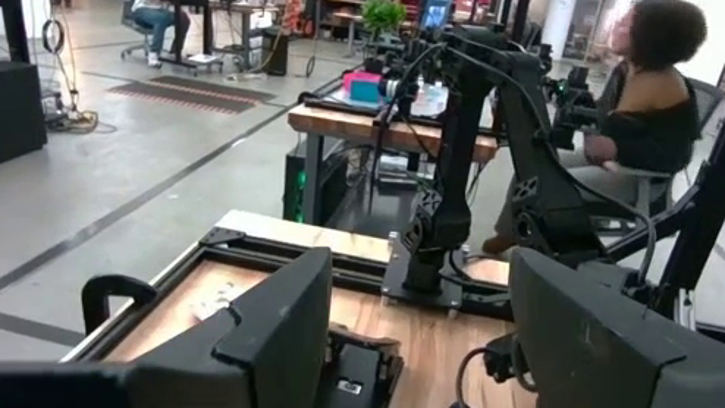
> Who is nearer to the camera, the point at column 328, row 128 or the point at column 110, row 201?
The point at column 328, row 128 is the nearer one.
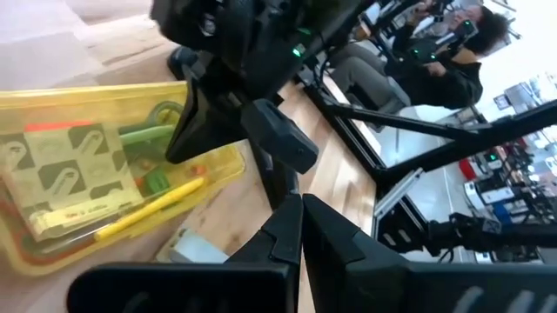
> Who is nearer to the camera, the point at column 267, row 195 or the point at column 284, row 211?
The point at column 284, row 211 is the nearer one.
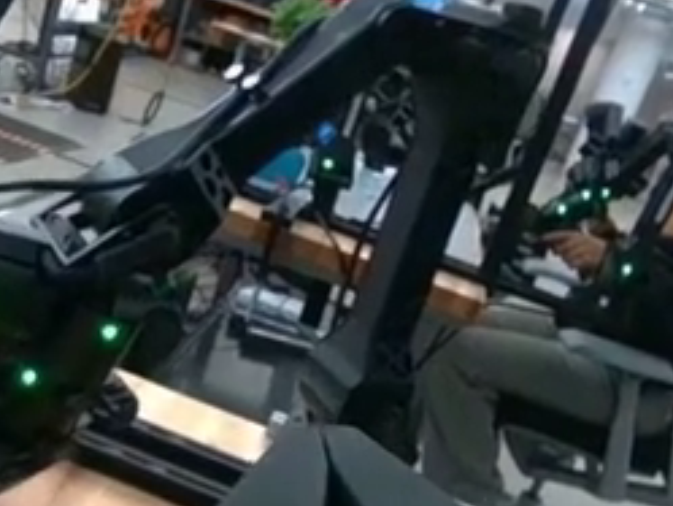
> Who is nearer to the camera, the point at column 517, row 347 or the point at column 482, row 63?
The point at column 482, row 63 is the nearer one.
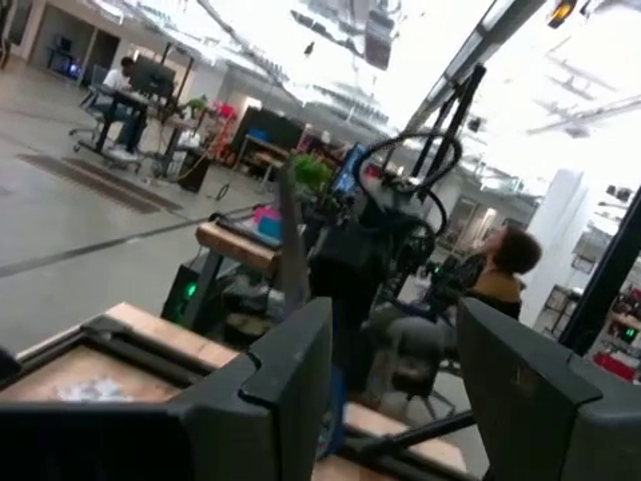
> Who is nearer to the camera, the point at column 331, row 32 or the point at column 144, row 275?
The point at column 144, row 275 is the nearer one.
